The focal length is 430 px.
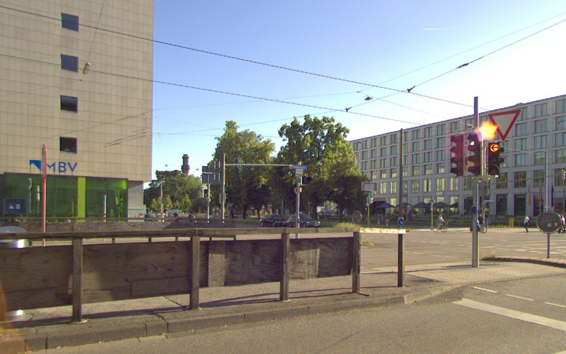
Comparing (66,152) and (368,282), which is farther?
(66,152)

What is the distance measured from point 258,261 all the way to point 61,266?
2598mm

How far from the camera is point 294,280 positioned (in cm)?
805

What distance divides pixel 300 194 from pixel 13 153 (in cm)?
4451

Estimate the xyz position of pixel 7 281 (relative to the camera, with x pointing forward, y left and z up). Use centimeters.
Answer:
(463, 304, -111)

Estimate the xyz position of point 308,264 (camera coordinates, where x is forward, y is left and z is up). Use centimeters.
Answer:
(671, -41, -134)

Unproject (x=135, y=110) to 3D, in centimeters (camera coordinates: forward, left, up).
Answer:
(3897, 1330, 569)

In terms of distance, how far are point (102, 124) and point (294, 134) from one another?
35099mm

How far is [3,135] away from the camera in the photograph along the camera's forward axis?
33745 millimetres

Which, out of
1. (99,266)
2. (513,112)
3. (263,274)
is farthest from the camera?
(513,112)

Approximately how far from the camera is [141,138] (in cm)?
3909

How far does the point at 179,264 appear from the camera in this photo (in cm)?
562

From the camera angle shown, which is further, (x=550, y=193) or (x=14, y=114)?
(x=550, y=193)

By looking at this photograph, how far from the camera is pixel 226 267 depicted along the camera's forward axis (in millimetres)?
6010

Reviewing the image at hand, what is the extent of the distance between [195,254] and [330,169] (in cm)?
5336

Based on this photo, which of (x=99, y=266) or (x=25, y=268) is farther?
(x=99, y=266)

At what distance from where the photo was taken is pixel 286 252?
6477 millimetres

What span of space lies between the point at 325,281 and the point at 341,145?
5230cm

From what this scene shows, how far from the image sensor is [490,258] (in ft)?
41.8

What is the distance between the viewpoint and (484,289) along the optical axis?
8053 millimetres

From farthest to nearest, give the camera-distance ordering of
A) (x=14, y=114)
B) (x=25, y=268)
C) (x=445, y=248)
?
(x=14, y=114)
(x=445, y=248)
(x=25, y=268)

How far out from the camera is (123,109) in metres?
38.5

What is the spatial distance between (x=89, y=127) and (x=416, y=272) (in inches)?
1345
